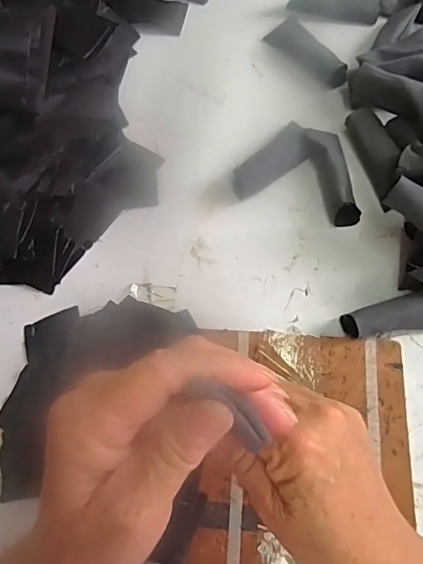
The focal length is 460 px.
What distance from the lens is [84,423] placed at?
0.16 metres

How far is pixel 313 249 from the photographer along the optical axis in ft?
1.44

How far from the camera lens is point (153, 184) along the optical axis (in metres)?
0.47

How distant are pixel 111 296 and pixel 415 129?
1.100 ft

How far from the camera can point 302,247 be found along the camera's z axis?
441 millimetres

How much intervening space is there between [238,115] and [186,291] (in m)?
0.21

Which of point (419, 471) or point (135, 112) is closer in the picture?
point (419, 471)

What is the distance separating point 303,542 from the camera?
20.4 cm

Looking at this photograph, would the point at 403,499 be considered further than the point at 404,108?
No

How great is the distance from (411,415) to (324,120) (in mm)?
309

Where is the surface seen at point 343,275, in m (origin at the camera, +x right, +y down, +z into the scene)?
(0.124, -0.006, 0.431)

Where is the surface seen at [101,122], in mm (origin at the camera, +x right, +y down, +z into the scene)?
(-111, -162, 462)

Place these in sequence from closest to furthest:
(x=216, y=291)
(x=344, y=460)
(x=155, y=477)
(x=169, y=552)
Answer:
(x=155, y=477) < (x=344, y=460) < (x=169, y=552) < (x=216, y=291)

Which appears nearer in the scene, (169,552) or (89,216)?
(169,552)

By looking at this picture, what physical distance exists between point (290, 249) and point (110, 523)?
325 millimetres

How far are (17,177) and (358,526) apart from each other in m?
0.37

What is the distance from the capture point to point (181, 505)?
35.1 centimetres

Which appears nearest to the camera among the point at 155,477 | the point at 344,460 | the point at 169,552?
the point at 155,477

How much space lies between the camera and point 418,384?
0.39 metres

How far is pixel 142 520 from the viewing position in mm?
157

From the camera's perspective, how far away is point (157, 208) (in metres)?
0.46

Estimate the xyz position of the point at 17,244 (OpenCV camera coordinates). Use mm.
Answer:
(-176, -35, 415)

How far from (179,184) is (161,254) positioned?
0.08 m
